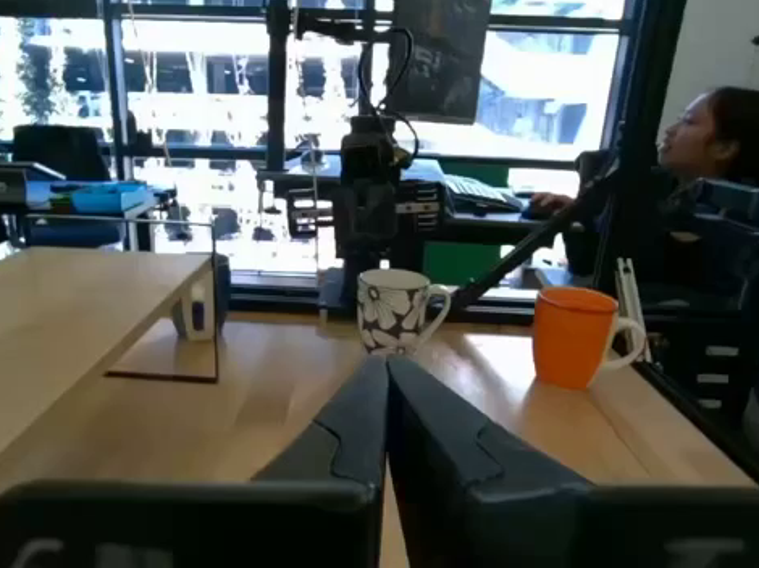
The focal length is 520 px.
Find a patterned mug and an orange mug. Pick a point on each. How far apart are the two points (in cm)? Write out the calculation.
Patterned mug: at (394, 291), depth ≈ 60.5 cm
Orange mug: at (577, 325), depth ≈ 57.7 cm
Difference across the image ≈ 20.3 cm
Depth difference = 60.5 − 57.7 = 2.8 cm
Total distance = √(difference across the image² + depth difference²) = √(20.3² + 2.8²) = 20.5 cm
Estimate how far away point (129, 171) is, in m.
3.244
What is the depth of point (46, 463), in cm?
44.5
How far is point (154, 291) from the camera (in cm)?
44.1
